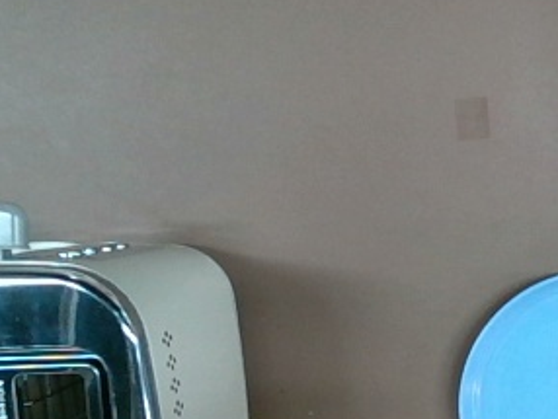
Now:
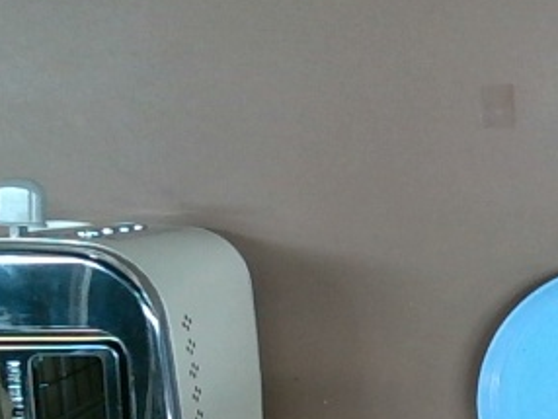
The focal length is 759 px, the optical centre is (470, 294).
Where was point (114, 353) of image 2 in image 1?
[95, 371]
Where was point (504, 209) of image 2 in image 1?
[481, 219]
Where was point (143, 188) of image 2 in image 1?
[127, 207]
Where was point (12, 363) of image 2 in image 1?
out of view
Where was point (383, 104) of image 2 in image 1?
[359, 119]
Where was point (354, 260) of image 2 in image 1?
[335, 272]
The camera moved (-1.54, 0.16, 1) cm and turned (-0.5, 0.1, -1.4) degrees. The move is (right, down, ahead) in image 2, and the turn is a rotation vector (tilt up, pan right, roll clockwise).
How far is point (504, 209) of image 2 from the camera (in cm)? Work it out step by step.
Match in image 1: (481, 219)
Lens distortion: small
Corrected for the turn = (481, 219) rotated by (0.5, -0.1, 1.4) degrees = (482, 213)
Shift in x = 482 - 504 = -22 px
Pixels from centre = 482 - 470 = 12 px
Depth = (focal length * move right - pixels from centre * move ahead) / shift = (759 * (-1.54) - 12 * 1) / (-22) = (-1168.86 - 12) / (-22) = -1180.86 / (-22) = 53.7 cm
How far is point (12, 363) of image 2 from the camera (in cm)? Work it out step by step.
Match in image 1: out of view, so can't triangulate
Depth ≈ 36.9 cm
